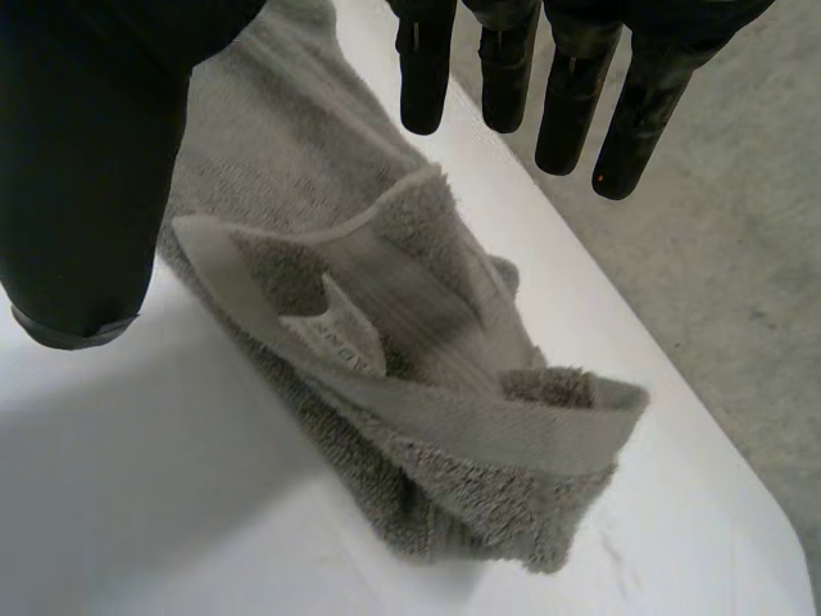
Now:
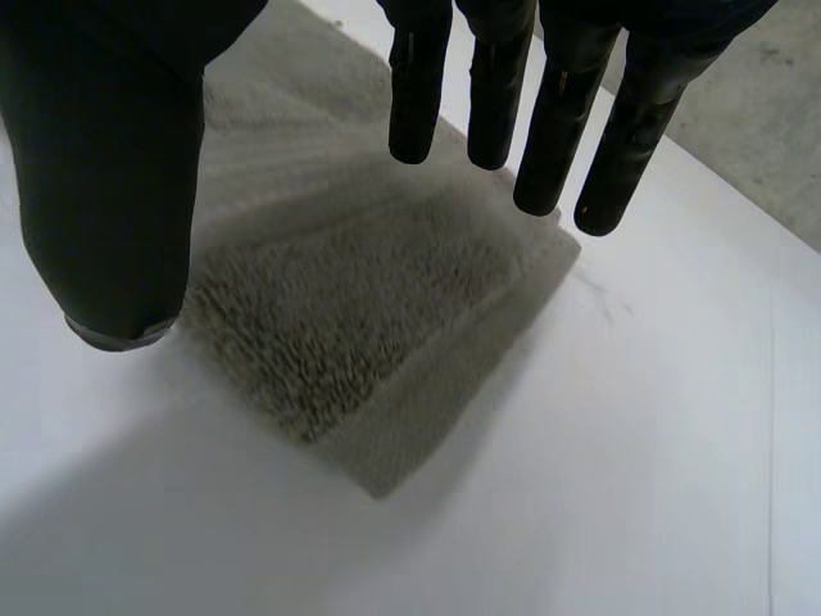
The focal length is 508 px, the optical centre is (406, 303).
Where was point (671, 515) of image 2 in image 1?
out of view
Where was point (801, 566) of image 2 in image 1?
out of view
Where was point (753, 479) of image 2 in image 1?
out of view
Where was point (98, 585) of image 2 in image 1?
out of view
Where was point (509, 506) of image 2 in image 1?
out of view
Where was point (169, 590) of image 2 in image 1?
out of view
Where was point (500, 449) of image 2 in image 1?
out of view
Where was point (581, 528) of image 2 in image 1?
out of view
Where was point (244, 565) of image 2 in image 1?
out of view
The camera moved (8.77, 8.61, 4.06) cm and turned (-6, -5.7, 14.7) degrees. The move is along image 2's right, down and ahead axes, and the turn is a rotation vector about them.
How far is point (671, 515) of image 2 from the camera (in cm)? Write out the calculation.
Same point in image 1: out of view, so can't triangulate
Estimated depth ≈ 17.7 cm
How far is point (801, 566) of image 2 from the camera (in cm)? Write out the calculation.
Same point in image 1: out of view, so can't triangulate
Estimated depth ≈ 18.9 cm
